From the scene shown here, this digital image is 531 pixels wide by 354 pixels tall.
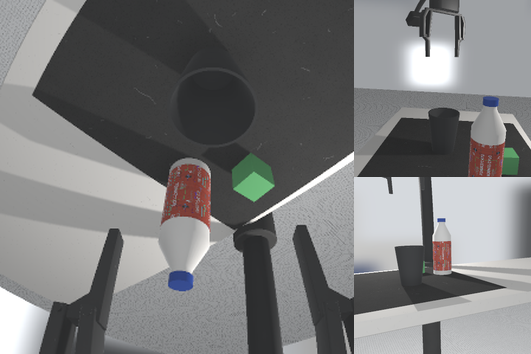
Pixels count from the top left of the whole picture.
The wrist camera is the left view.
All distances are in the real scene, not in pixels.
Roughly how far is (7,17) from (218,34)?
4.630 ft

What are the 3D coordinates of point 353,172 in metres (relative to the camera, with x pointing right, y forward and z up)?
(1.117, 1.600, 0.021)

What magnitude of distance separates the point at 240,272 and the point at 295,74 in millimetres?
2395

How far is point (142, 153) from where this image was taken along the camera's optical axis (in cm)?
46.0

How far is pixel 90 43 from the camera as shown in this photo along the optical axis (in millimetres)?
345

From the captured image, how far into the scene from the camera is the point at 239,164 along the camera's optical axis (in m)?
0.45

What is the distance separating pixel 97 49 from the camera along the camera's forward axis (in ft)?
1.15

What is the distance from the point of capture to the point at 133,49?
1.138 ft

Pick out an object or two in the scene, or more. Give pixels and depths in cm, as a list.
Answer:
- bottle (186, 220): 36.3 cm
- block (252, 177): 41.3 cm

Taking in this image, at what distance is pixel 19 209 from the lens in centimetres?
60.3

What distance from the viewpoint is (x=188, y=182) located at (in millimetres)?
414

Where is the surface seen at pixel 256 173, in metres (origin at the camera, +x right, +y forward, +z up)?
(0.114, 0.406, 0.005)

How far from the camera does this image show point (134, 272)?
728 mm

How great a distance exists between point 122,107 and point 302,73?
25.6 centimetres

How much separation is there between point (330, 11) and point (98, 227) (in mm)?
579
